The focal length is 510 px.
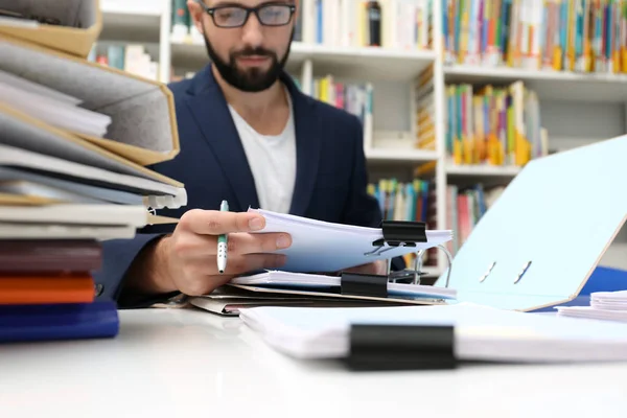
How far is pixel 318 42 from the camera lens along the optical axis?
7.06ft

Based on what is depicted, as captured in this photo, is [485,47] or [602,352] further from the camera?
[485,47]

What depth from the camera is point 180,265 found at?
2.11 ft

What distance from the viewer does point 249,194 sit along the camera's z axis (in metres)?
1.33

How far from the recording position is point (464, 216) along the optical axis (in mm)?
2197

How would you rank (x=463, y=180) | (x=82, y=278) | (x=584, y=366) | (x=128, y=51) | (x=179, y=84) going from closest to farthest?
(x=584, y=366) < (x=82, y=278) < (x=179, y=84) < (x=128, y=51) < (x=463, y=180)

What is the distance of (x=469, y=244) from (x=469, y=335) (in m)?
0.71

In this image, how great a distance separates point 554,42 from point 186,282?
223cm

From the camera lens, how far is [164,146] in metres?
0.46

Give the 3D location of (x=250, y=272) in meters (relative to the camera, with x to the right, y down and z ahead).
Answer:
(-0.09, 0.09, 0.69)

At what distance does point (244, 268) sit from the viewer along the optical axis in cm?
67

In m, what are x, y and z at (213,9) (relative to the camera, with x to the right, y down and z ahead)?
(-0.27, -0.54, 1.38)

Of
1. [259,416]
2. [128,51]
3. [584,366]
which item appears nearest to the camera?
[259,416]

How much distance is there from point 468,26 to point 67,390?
2.30 m

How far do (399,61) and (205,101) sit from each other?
3.60 ft

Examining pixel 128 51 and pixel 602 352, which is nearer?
pixel 602 352

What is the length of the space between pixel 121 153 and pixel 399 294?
37 centimetres

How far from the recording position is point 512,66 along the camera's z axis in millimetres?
2266

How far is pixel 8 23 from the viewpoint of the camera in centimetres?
36

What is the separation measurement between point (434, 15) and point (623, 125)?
129cm

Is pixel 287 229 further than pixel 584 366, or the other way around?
pixel 287 229

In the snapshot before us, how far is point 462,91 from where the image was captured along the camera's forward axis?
7.29 ft

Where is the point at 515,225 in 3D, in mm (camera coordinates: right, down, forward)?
(351, 28, 881)
